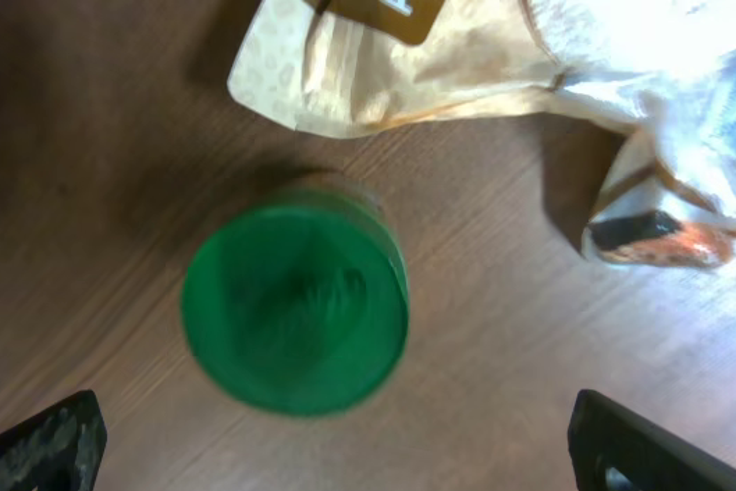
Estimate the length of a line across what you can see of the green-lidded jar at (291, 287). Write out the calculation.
Real span ≈ 6.4 cm
Edge pixels: (244, 211), (361, 399)
Span in pixels = sqrt((361 - 244)^2 + (399 - 211)^2) = 221 px
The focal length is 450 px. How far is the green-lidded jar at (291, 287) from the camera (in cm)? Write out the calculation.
Distance from the camera = focal length * real span / span in pixels = 450 * 6.4 / 221 = 13.0 cm
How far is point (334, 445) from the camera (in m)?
0.238
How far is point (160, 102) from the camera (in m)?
0.195
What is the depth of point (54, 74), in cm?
19.5
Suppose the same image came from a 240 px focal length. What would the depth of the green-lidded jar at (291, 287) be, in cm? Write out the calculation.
Distance from the camera = focal length * real span / span in pixels = 240 * 6.4 / 221 = 7.0 cm
